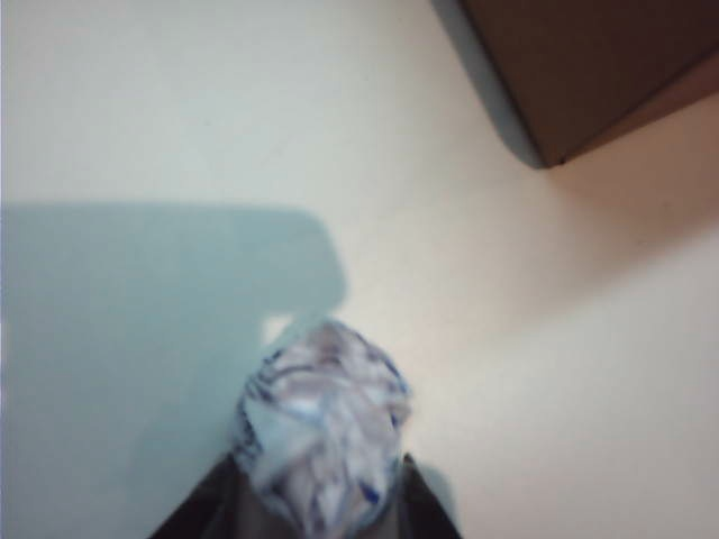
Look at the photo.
From the lens, the spot at [118, 326] is about 111 mm away.
Along the camera's viewing axis, the spot at [132, 80] is 117 mm out.
The distance from the camera to the spot at [55, 429] is 107 mm.
